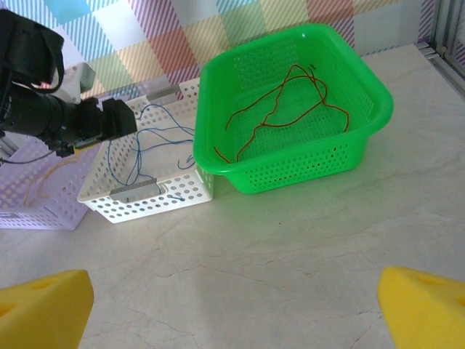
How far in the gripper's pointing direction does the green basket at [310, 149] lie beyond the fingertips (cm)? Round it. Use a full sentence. The approach depth from the fingertips to the green basket at [310, 149] is about 25 cm.
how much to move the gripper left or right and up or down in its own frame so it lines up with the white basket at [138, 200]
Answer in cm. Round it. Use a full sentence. It's 15 cm to the left and 16 cm down in the gripper's frame.
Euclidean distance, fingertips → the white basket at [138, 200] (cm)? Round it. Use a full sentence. The white basket at [138, 200] is located 38 cm from the end effector's fingertips.
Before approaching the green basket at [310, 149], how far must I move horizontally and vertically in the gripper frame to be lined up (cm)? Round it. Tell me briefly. Go 9 cm to the right and 5 cm down.
